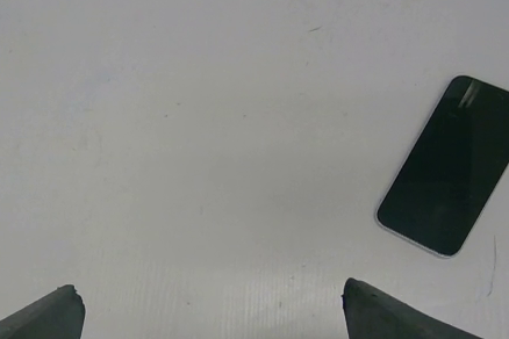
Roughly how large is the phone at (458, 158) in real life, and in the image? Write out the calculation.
Actual span ≈ 14.6 cm
Edge pixels: (412, 241), (498, 88)
Apparent span = sqrt((498 - 412)^2 + (241 - 88)^2) = 176 px
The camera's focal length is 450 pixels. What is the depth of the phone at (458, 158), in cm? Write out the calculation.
Distance = focal length * actual span / apparent span = 450 * 14.6 / 176 = 37.3 cm
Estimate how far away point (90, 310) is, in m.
0.413
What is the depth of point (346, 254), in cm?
37.3
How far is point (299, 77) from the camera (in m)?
0.413
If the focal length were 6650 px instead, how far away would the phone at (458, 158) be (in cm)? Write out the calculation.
Distance = focal length * actual span / apparent span = 6650 * 14.6 / 176 = 551.6 cm
